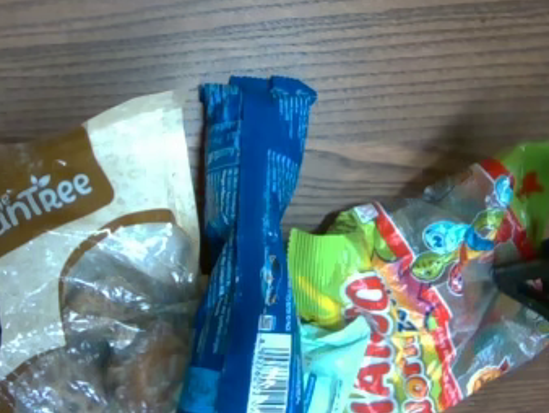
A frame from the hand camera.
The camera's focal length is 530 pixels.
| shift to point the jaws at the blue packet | left: 0.008 m; down: 0.106 m |
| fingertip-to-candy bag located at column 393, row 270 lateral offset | right: 0.063 m |
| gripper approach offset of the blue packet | 0.079 m |
